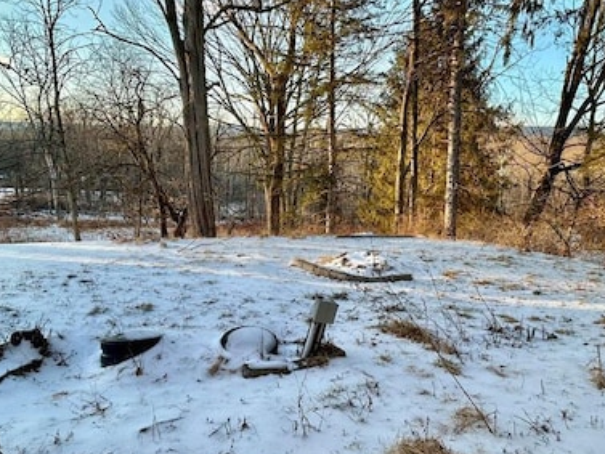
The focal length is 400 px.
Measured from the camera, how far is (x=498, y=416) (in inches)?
86.1

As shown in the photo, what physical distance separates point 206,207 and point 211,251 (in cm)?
258

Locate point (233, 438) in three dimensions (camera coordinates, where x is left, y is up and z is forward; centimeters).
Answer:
(34, -107, 200)

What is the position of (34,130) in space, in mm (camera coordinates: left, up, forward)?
(12913, 4596, 19918)

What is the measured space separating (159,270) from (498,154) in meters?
12.7

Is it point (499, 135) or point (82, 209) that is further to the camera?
point (82, 209)

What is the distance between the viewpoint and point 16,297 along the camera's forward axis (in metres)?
3.71

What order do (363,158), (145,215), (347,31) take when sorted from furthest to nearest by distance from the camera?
(145,215) > (363,158) > (347,31)

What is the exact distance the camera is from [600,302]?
4.25 m

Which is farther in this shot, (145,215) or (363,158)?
(145,215)

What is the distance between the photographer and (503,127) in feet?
41.1

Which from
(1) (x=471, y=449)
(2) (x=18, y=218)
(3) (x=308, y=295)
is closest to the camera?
(1) (x=471, y=449)

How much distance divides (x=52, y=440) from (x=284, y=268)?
345 cm

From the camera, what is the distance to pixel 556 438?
199 centimetres

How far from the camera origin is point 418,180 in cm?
1458

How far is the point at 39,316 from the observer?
334 centimetres

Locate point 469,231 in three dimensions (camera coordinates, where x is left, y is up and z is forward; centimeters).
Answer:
(-492, -17, 1184)

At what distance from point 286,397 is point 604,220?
11.0 metres

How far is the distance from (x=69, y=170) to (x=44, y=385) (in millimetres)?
14998

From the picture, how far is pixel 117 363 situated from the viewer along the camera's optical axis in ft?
8.93

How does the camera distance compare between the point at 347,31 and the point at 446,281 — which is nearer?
the point at 446,281

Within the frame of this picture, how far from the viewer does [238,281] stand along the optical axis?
4.53 meters

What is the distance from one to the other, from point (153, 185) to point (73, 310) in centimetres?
833
